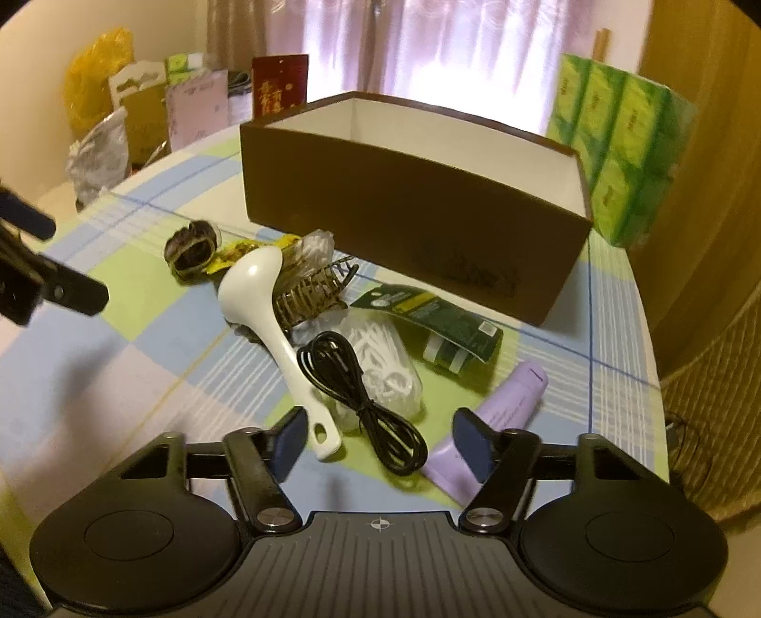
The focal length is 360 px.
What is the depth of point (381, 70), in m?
1.212
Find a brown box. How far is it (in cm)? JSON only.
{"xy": [474, 207], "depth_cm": 26.5}
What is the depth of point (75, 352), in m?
0.235
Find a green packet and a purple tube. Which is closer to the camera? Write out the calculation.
Green packet: at (421, 307), depth ≈ 28.1 cm
Purple tube: at (508, 408), depth ≈ 22.4 cm
Compare the depths: 22.4 < 28.1
Closer to the camera: purple tube
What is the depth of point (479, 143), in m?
0.440
